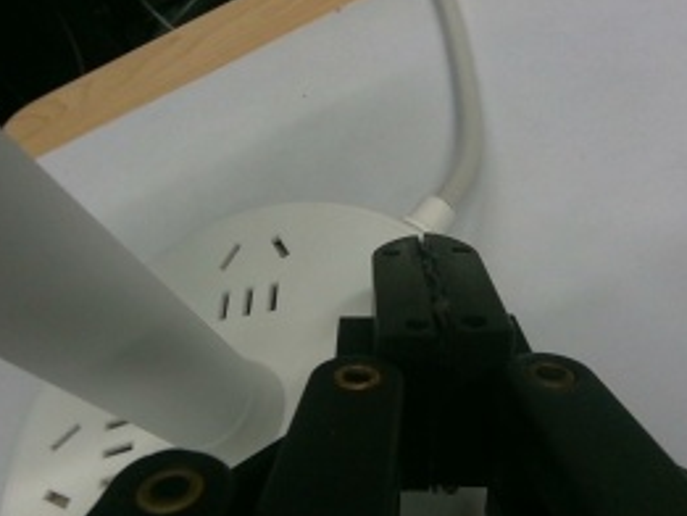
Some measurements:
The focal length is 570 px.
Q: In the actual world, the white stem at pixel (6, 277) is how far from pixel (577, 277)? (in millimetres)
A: ~124 mm.
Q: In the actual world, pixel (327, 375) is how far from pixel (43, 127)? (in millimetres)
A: ~289 mm.
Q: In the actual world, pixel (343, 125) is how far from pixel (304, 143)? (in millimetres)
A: ~16 mm.
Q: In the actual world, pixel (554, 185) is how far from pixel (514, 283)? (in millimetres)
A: ~34 mm.
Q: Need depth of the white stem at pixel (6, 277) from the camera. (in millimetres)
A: ~78 mm.
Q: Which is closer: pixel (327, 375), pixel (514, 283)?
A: Pixel (327, 375).
